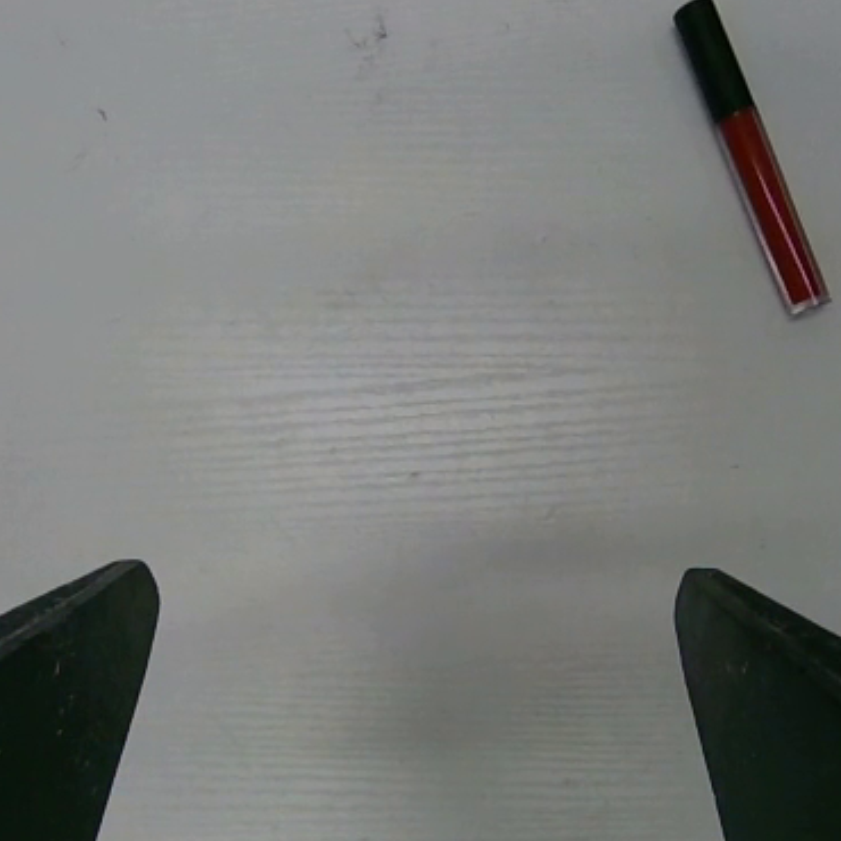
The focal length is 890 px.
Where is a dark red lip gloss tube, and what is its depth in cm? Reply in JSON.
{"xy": [717, 69], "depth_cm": 27.2}
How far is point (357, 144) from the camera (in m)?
0.286
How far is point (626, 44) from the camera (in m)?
0.283
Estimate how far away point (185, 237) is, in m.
0.287
